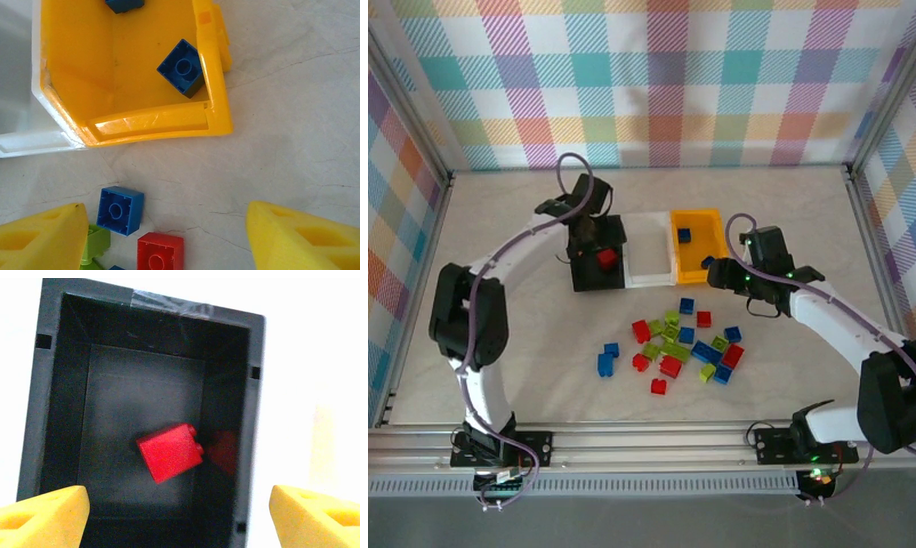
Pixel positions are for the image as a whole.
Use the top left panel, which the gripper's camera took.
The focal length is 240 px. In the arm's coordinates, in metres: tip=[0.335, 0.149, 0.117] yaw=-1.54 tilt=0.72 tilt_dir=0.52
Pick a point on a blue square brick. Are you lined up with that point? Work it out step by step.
Blue square brick: at (120, 209)
Spot straight below the gripper: (216, 188)
Offset right in the picture ≈ -0.082 m
Offset up in the picture ≈ -0.018 m
Picture right, in the arm's axes = (cos(yaw), sin(yaw)) = (cos(-1.54), sin(-1.54)) = (0.031, -1.000)
Picture up, in the arm's axes = (-sin(yaw), cos(yaw)) = (1.000, 0.031)
Move = offset right × picture right + offset up × picture up = -0.082 × (0.031, -1.000) + (-0.018) × (1.000, 0.031) = (-0.021, 0.081) m
Goal = tip + move = (0.335, 0.149) + (-0.021, 0.081) = (0.314, 0.230) m
Length of the move = √((-0.021)² + 0.081²) = 0.084 m
Lined up (within 0.02 m)? 0.084 ≥ 0.02, so no
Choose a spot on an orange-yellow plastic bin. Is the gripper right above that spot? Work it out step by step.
Orange-yellow plastic bin: at (213, 87)
Spot straight below the gripper: (216, 188)
Offset right in the picture ≈ 0.013 m
Offset up in the picture ≈ 0.063 m
Picture right, in the arm's axes = (cos(yaw), sin(yaw)) = (cos(-1.54), sin(-1.54)) = (0.031, -1.000)
Picture up, in the arm's axes = (-sin(yaw), cos(yaw)) = (1.000, 0.031)
Move = offset right × picture right + offset up × picture up = 0.013 × (0.031, -1.000) + 0.063 × (1.000, 0.031) = (0.063, -0.011) m
Goal = tip + move = (0.335, 0.149) + (0.063, -0.011) = (0.398, 0.138) m
Length of the move = √(0.063² + (-0.011)²) = 0.064 m
Lined up (within 0.02 m)? 0.064 ≥ 0.02, so no
